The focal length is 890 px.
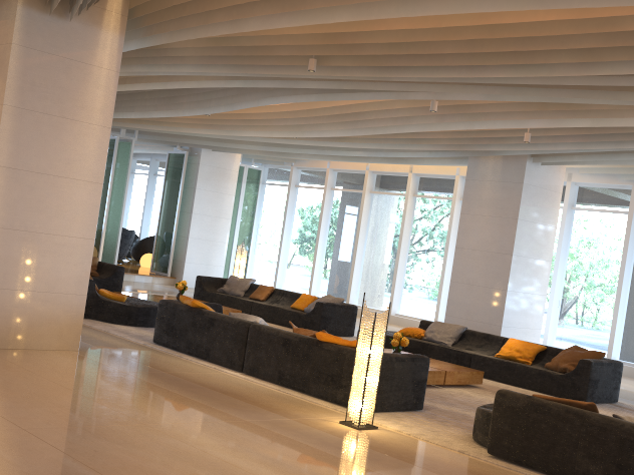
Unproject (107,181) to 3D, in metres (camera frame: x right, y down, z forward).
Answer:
(-4.97, -1.32, 21.16)

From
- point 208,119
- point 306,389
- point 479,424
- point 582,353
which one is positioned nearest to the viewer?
point 479,424

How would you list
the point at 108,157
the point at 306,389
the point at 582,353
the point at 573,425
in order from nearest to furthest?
the point at 573,425, the point at 306,389, the point at 582,353, the point at 108,157

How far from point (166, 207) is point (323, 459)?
669 inches

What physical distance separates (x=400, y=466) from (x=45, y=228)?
191 inches

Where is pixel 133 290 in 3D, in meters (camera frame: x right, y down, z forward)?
(-3.96, 1.14, 19.20)

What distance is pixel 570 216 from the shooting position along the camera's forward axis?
17.5m

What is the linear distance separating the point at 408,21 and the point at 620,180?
9.14m

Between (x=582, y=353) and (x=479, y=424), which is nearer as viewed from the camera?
(x=479, y=424)

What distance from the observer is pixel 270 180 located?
961 inches

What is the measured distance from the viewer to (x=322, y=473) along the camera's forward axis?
6118 millimetres

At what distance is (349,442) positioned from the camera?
7.23 m

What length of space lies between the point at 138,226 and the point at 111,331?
17495mm

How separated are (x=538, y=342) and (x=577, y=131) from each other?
478 cm

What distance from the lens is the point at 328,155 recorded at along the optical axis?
20195 mm

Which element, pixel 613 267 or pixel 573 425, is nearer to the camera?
pixel 573 425

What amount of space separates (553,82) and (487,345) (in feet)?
18.2

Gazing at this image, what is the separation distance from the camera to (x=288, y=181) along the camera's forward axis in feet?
78.3

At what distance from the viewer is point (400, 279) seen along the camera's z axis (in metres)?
20.5

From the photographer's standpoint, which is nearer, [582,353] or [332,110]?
[582,353]

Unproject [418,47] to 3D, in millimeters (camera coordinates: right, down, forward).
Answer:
(1053, -1966, 9243)

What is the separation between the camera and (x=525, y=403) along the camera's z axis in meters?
7.21

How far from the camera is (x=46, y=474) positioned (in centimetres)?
517
